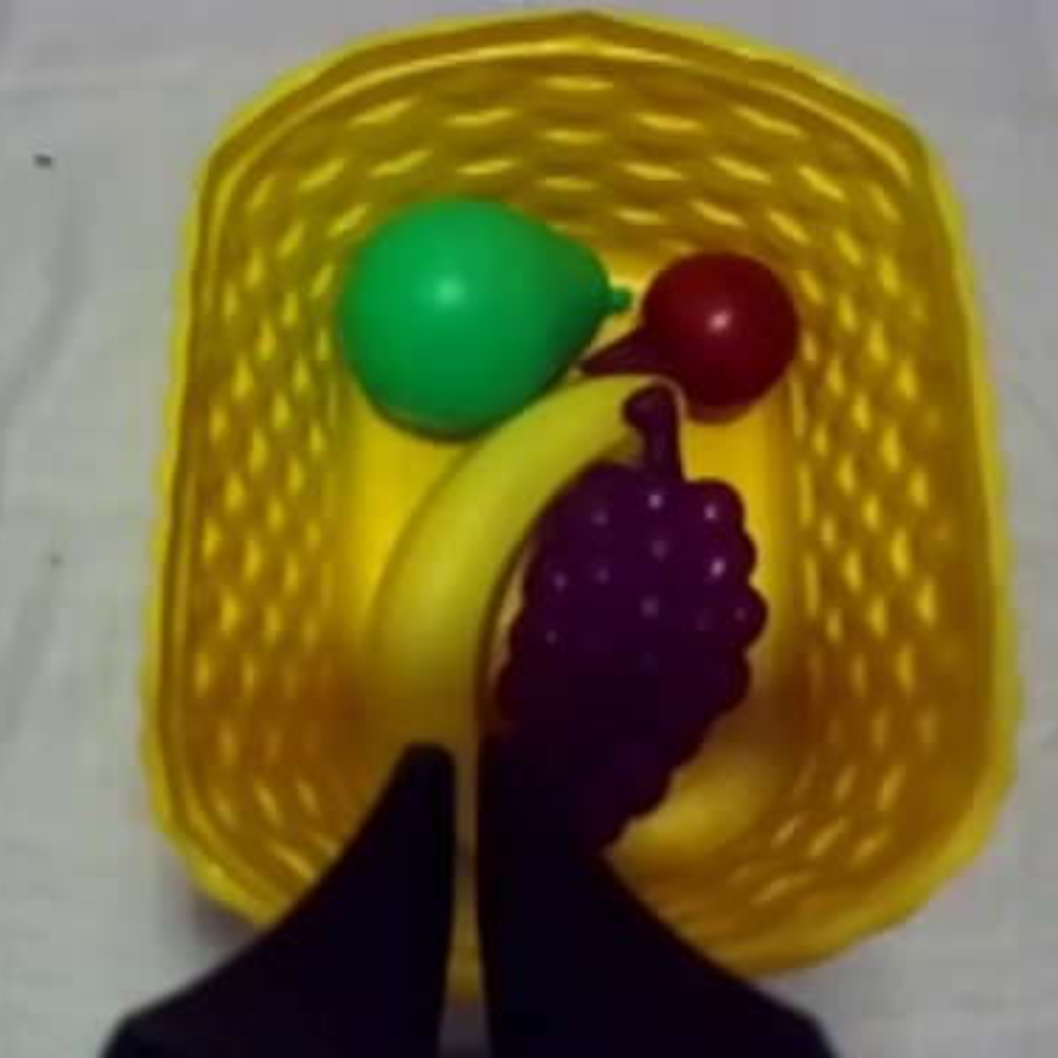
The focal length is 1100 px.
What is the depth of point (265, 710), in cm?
25.9
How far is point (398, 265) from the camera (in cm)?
28.4
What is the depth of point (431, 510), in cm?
29.4
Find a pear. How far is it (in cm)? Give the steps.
Position in the image: (462, 308)
Edge pixels: (367, 395), (552, 231)
Size in the image = sqrt((552 - 367)**2 + (395 - 231)**2) = 247 px
True size ~ 6.8 cm
Distance from the camera = focal length * true size / size in the image = 1100 * 6.8 / 247 = 30.3 cm
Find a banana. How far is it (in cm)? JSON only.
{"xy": [462, 550], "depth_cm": 29.0}
